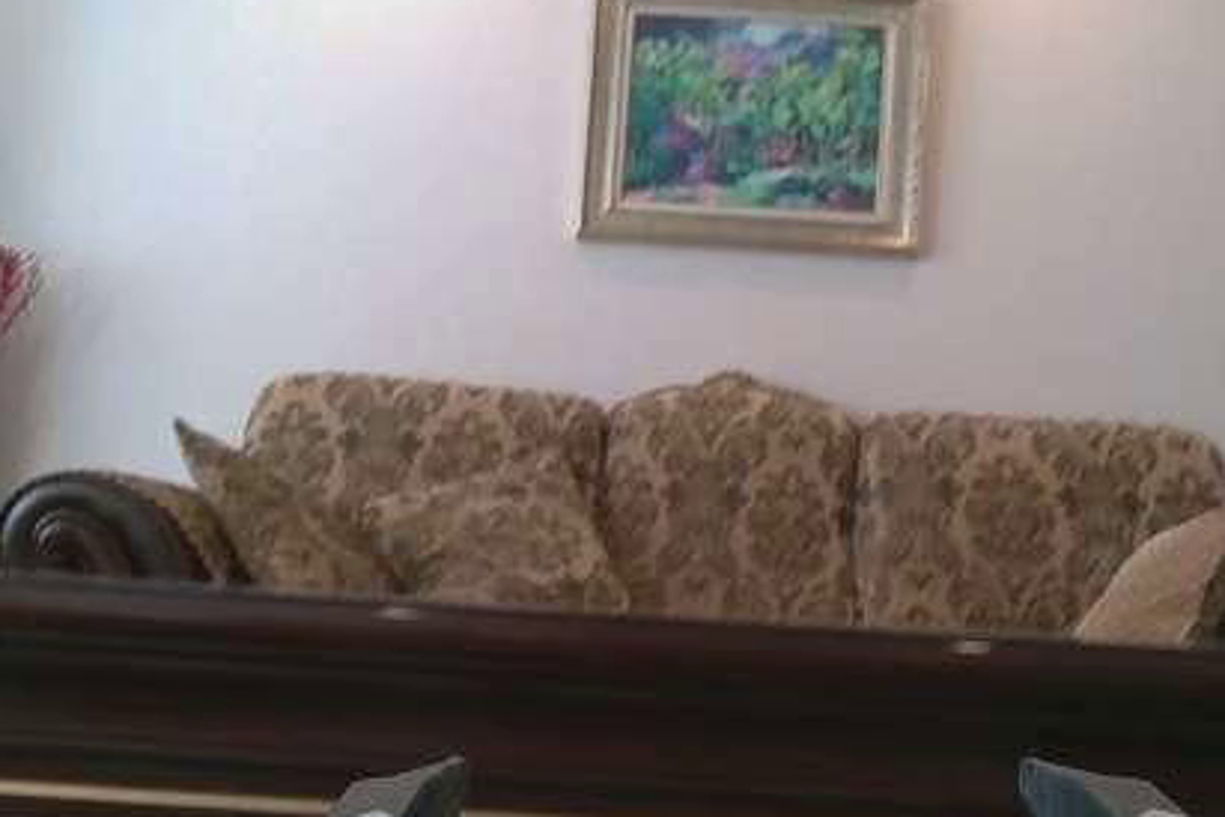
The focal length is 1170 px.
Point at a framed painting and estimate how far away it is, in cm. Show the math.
Location: (752, 111)
Opposite edges: (588, 104), (925, 122)
Size in pixels = sqrt((925 - 588)**2 + (122 - 104)**2) = 337 px
Actual size ~ 81.3 cm
Distance = focal length * actual size / size in pixels = 1170 * 81.3 / 337 = 282.3 cm
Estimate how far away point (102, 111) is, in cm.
284.8
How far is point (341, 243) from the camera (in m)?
2.814
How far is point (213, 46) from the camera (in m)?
2.859
